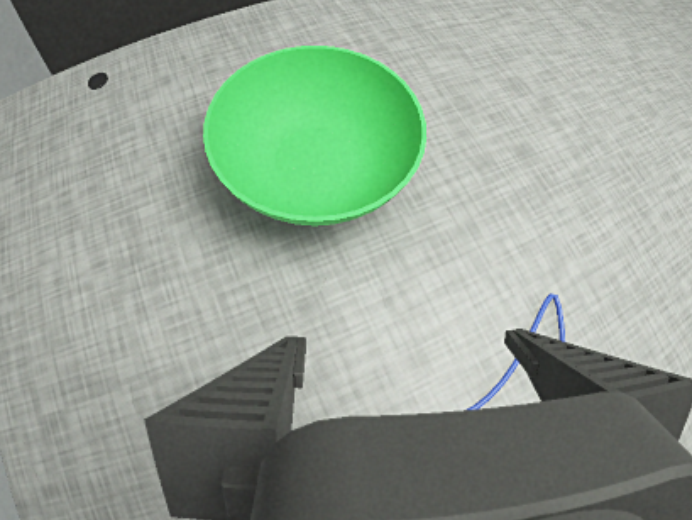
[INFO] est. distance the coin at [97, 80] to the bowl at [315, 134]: 21.2 cm
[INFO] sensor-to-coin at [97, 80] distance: 34.2 cm
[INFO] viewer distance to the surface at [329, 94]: 32.8 cm
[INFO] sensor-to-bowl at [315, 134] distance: 32.8 cm
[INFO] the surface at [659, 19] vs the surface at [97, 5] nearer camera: the surface at [659, 19]
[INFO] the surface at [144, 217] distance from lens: 29.8 cm
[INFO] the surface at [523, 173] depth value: 33.3 cm
